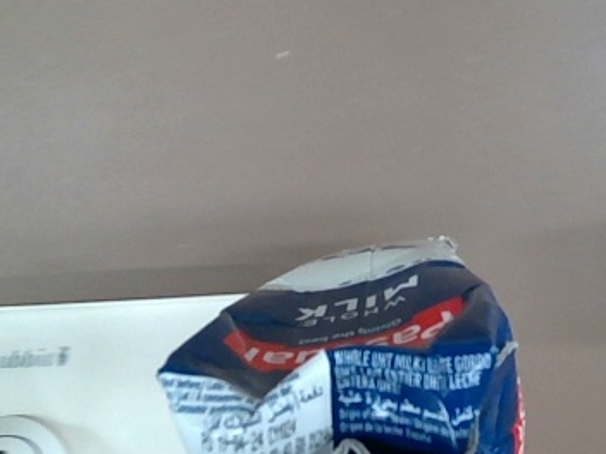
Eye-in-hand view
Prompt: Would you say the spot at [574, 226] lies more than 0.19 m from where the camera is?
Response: yes

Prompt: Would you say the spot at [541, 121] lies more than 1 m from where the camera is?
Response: no

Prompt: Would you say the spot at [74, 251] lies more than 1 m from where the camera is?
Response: no

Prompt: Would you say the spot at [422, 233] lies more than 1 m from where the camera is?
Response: no

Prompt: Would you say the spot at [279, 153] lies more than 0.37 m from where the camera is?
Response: yes

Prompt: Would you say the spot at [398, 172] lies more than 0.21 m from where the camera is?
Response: yes

